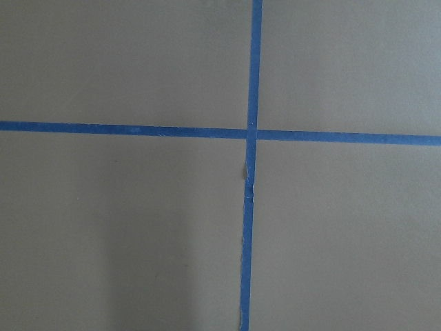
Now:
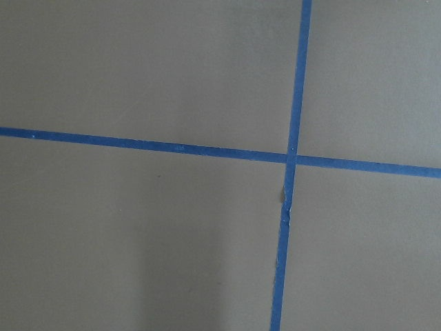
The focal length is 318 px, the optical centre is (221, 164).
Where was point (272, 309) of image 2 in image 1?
[241, 286]
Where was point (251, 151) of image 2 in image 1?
[210, 128]
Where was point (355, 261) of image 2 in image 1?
[320, 232]
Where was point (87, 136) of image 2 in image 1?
[35, 123]
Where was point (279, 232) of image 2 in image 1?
[243, 209]
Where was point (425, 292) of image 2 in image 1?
[389, 257]
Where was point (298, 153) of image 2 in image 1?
[258, 128]
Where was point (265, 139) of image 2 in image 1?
[224, 115]
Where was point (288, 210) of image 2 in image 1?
[251, 186]
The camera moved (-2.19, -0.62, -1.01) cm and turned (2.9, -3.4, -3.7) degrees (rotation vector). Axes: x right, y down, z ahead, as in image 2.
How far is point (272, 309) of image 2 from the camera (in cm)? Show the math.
In image 1: (241, 286)
Lens distortion: small
Corrected for the turn = (241, 286) rotated by (-2.9, 3.4, 3.7) degrees = (252, 307)
Parallax in x = 252 - 272 = -20 px
Pixels from centre = 252 - 221 = 31 px
Depth = (focal length * move right - pixels from centre * move ahead) / parallax = (318 * (-2.19) - 31 * (-1.01)) / (-20) = (-696.42 - (-31.31)) / (-20) = -665.11 / (-20) = 33.3 cm
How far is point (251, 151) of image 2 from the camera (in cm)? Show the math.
In image 1: (210, 128)
Lens distortion: small
Corrected for the turn = (210, 128) rotated by (-2.9, 3.4, 3.7) degrees = (231, 144)
Parallax in x = 231 - 251 = -20 px
Pixels from centre = 231 - 221 = 10 px
Depth = (focal length * move right - pixels from centre * move ahead) / parallax = (318 * (-2.19) - 10 * (-1.01)) / (-20) = (-696.42 - (-10.1)) / (-20) = -686.32 / (-20) = 34.3 cm
